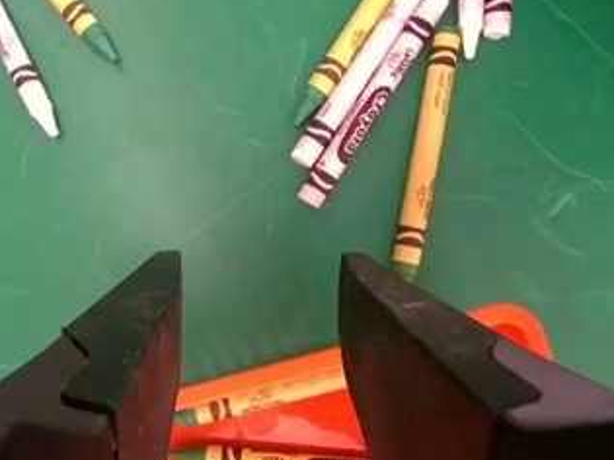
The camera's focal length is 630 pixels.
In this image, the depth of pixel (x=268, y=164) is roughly 22 cm.
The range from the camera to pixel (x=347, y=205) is 22 cm.
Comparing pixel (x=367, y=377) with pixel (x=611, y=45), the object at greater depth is pixel (x=611, y=45).
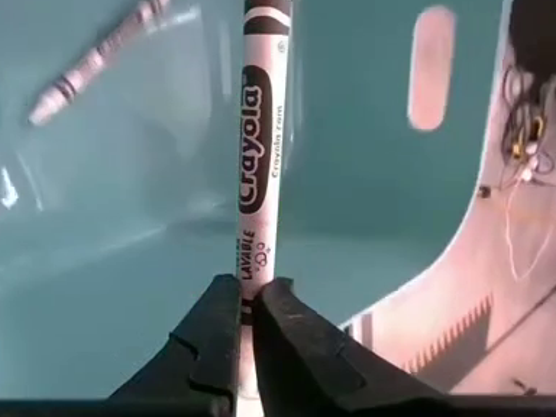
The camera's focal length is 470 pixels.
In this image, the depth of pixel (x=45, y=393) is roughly 16 cm.
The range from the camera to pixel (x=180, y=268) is 24 cm.
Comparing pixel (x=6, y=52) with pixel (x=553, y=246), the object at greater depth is pixel (x=553, y=246).
